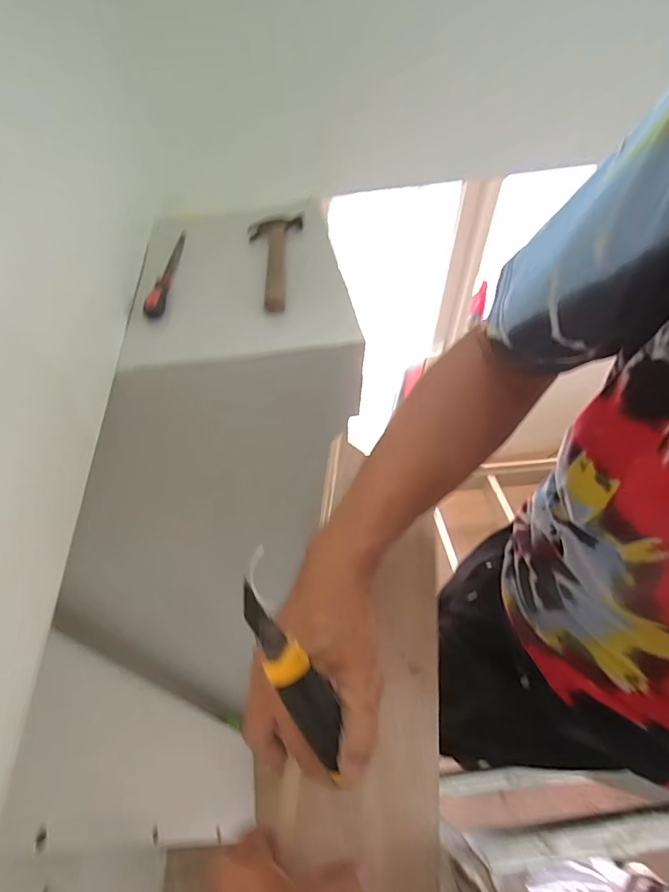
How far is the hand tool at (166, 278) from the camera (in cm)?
74.4
